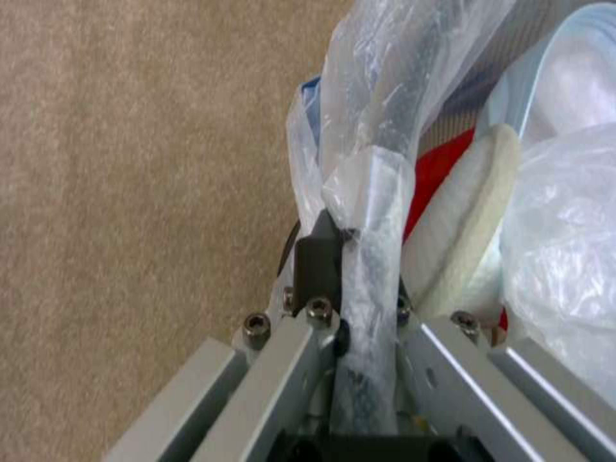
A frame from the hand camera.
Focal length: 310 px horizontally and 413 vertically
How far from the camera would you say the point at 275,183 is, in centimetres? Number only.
42.8
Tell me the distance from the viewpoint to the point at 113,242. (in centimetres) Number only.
36.9
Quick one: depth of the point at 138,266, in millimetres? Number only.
370
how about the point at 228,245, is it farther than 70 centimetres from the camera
no
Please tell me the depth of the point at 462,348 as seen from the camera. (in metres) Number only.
0.080
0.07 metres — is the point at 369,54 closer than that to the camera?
no
